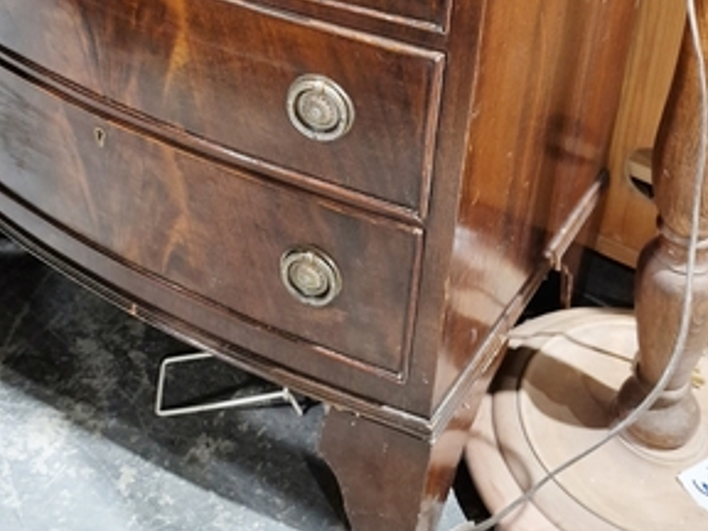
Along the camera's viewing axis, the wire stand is 1.9 m out.
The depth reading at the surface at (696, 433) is 1.7 m.
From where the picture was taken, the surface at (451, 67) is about 1.4 m away.
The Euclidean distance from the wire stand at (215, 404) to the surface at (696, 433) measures 0.5 m.
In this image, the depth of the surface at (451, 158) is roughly 1.4 m.
